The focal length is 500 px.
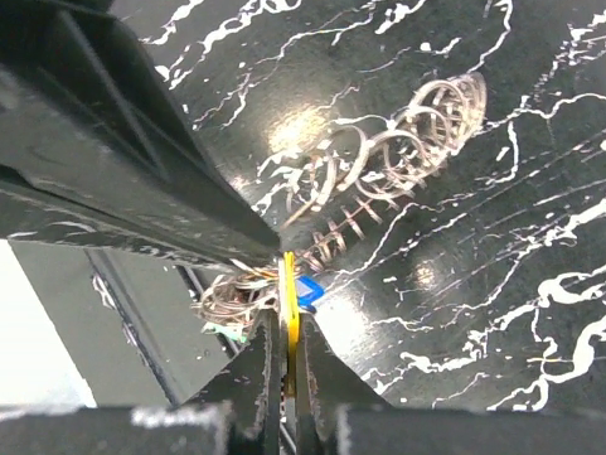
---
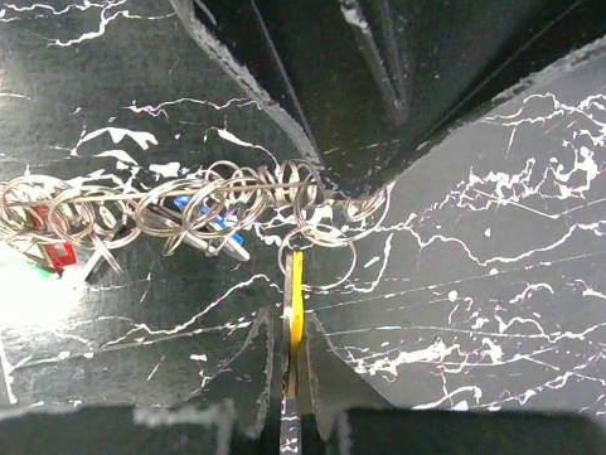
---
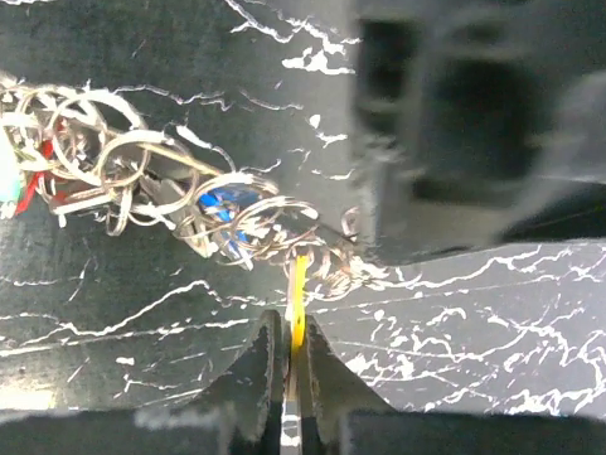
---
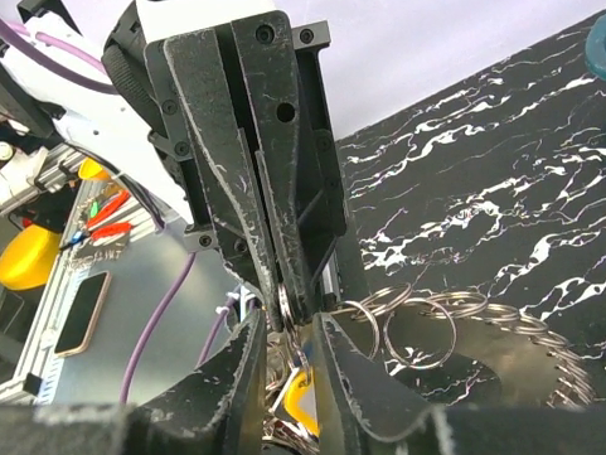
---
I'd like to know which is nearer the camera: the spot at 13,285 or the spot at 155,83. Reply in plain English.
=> Looks like the spot at 155,83.
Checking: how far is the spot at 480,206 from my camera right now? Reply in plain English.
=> It's 54.4cm away.
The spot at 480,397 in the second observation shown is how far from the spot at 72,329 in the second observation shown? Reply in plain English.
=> Roughly 26.1cm in a straight line.
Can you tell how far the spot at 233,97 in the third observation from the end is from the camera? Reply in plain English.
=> Roughly 26.2cm from the viewpoint.
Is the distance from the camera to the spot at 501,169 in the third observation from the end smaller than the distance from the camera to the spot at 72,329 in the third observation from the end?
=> nope
